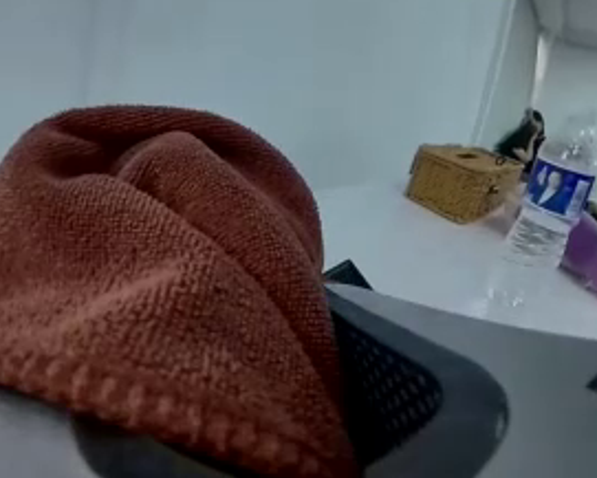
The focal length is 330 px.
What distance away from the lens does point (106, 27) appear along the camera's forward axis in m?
0.289

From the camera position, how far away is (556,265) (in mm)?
329

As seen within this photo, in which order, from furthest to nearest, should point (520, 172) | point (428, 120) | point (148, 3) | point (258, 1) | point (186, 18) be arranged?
point (428, 120), point (520, 172), point (258, 1), point (186, 18), point (148, 3)

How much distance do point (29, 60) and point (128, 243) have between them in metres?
0.349

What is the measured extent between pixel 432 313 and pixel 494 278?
0.337m

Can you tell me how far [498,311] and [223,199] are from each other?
1.203 feet

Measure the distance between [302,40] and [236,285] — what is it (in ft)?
1.811

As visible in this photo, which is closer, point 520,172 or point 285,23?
point 285,23

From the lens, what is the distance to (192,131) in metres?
0.095

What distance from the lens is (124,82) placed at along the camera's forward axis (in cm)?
34.2

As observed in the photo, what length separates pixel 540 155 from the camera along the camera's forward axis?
0.974ft

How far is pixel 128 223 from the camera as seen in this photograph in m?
0.074

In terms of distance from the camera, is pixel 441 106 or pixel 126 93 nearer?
pixel 126 93

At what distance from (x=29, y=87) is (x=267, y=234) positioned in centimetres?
36.5

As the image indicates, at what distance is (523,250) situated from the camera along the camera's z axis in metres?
0.333

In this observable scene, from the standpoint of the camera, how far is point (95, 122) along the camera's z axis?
9.1cm

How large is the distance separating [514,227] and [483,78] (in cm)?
148.2

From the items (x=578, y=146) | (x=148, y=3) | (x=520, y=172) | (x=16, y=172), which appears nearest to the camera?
(x=16, y=172)

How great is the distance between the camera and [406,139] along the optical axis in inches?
39.34

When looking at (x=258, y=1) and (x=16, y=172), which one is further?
(x=258, y=1)

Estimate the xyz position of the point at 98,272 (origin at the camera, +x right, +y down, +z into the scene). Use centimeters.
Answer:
(-4.3, 0.9, 6.8)

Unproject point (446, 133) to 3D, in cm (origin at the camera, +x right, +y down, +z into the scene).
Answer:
(61.8, -40.6, 127.1)

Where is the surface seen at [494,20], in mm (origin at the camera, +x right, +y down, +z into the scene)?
(1004, -993, 1266)
